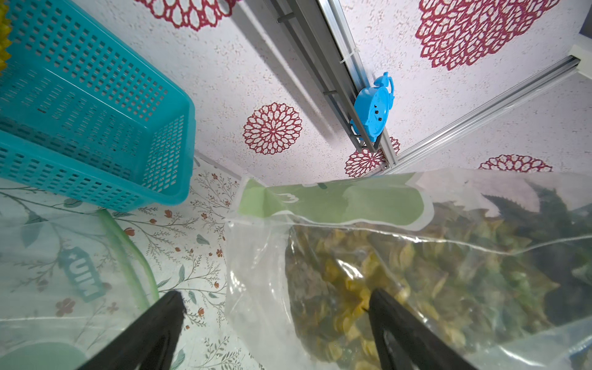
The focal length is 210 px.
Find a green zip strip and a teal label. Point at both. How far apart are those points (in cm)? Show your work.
Green zip strip: at (120, 240), depth ≈ 29.0 cm
Teal label: at (77, 265), depth ≈ 24.4 cm
Difference across the image ≈ 2.2 cm
Depth difference = 29.0 - 24.4 = 4.6 cm
Distance = sqrt(difference across the image^2 + depth difference^2) = sqrt(2.2^2 + 4.6^2) = 5.1 cm
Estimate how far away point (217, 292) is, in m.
0.370
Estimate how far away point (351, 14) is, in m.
0.386
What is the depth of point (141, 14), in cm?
32.8
